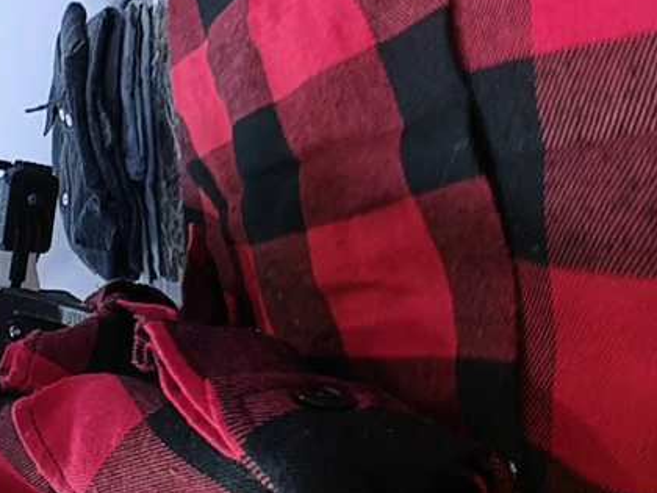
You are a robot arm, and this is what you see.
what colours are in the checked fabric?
red and black
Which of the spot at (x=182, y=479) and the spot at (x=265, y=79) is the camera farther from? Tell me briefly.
I'd go with the spot at (x=265, y=79).
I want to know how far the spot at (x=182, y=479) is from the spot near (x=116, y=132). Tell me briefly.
Estimated: 32.4 cm.
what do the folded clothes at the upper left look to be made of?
They look like denim.
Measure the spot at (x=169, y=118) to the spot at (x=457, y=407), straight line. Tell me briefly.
It's about 28.5 cm.
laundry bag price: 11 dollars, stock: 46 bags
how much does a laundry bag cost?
A laundry bag costs 11 dollars.
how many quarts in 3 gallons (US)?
12 quarts
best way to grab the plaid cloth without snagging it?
pinch a loose fold gently
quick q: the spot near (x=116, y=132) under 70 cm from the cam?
Yes.
